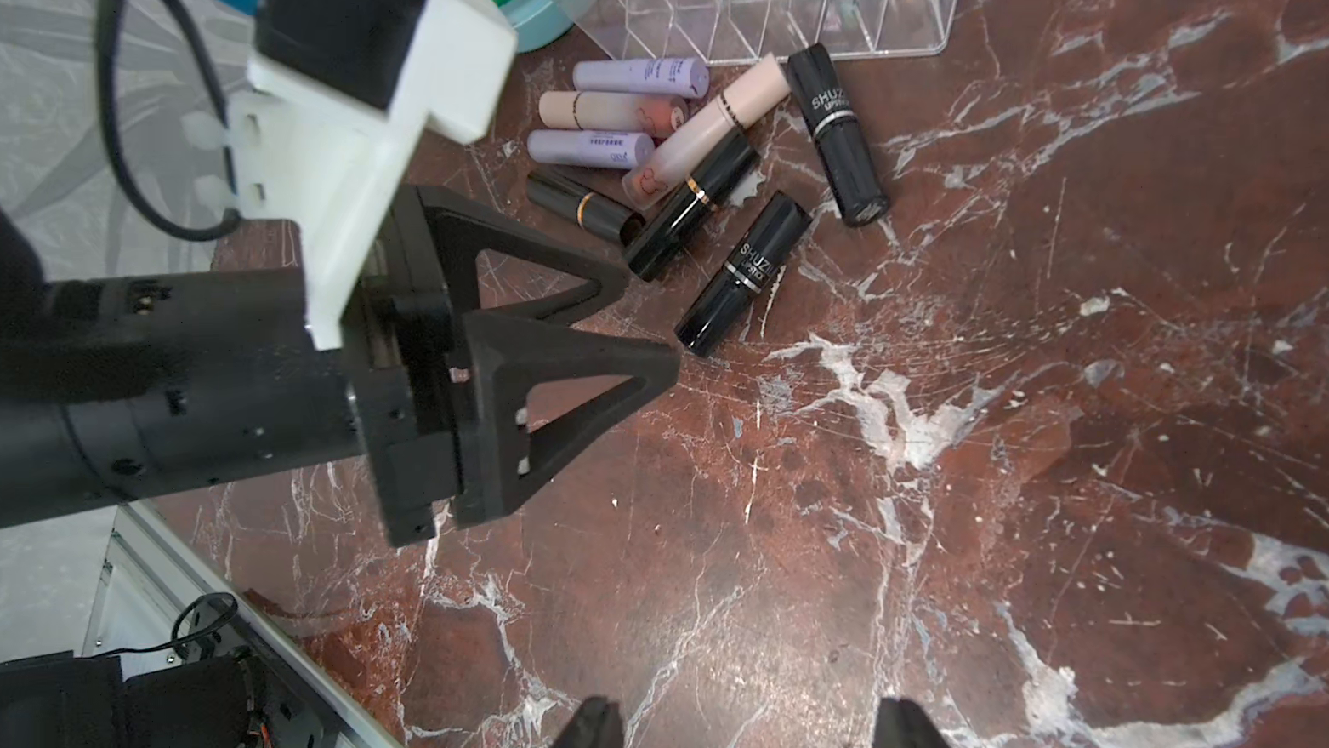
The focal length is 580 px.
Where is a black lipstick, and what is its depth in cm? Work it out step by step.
Position in the image: (749, 271)
Opposite edges: (690, 350), (798, 205)
Size in pixels = √((798 - 690)² + (350 - 205)²) = 181 px
True size ≈ 7.6 cm
Distance = focal length · true size / size in pixels = 580 · 7.6 / 181 = 24.4 cm
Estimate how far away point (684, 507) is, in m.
0.27
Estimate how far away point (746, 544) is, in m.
0.26
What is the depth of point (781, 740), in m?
0.24
